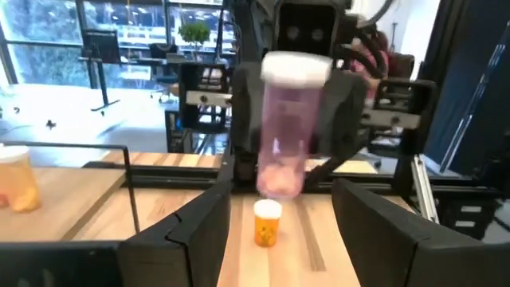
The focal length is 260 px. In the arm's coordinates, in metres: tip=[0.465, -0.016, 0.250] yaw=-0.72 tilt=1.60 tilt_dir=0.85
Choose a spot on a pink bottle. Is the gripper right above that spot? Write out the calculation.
Pink bottle: at (295, 74)
Where the gripper would land: (281, 190)
Offset right in the image ≈ 0.001 m
Offset up in the image ≈ 0.000 m
Image right, in the arm's axes = (cos(yaw), sin(yaw)) = (cos(-0.72), sin(-0.72)) = (0.752, -0.659)
Image up, in the arm's axes = (-sin(yaw), cos(yaw)) = (0.659, 0.752)
Move = offset right · image right + offset up · image up = 0.001 · (0.752, -0.659) + 0.000 · (0.659, 0.752) = (0.001, -0.001) m
New position = tip + move = (0.465, -0.016) + (0.001, -0.001) = (0.466, -0.017) m
Length of the move = √(0.001² + (-0.001)²) = 0.001 m
Lined up (within 0.02 m)? 0.001 < 0.02, so yes
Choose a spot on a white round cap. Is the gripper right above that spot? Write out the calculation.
White round cap: at (266, 206)
Where the gripper would land: (281, 190)
Offset right in the image ≈ 0.013 m (measured parallel to the ground, though from here the point appears left of the landing spot)
Offset up in the image ≈ 0.272 m (measured parallel to the ground, though from here the point appears below the landing spot)
Image right, in the arm's axes = (cos(yaw), sin(yaw)) = (cos(-0.72), sin(-0.72)) = (0.752, -0.659)
Image up, in the arm's axes = (-sin(yaw), cos(yaw)) = (0.659, 0.752)
Move = offset right · image right + offset up · image up = 0.013 · (0.752, -0.659) + 0.272 · (0.659, 0.752) = (0.189, 0.196) m
New position = tip + move = (0.465, -0.016) + (0.189, 0.196) = (0.654, 0.180) m
Length of the move = √(0.189² + 0.196²) = 0.272 m
Lined up (within 0.02 m)? 0.272 ≥ 0.02, so no
